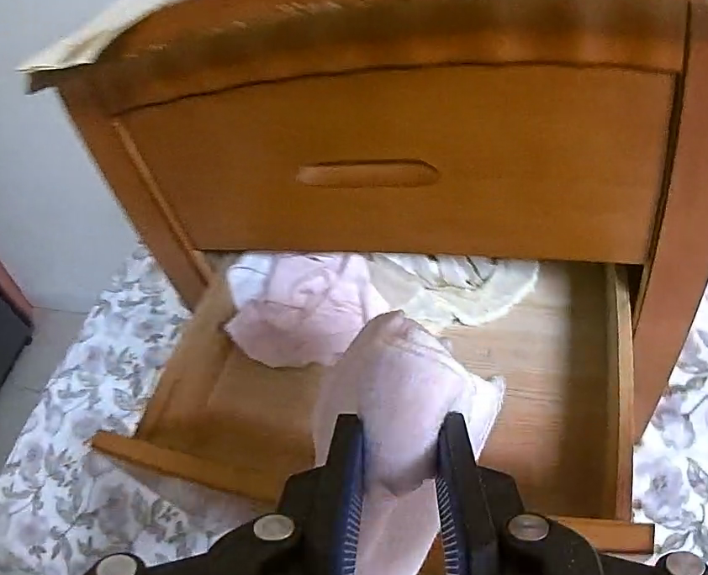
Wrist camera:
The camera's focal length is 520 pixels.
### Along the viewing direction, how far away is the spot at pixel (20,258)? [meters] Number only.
1.485

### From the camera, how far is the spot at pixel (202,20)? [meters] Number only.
0.247

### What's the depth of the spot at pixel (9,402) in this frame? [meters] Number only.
1.406

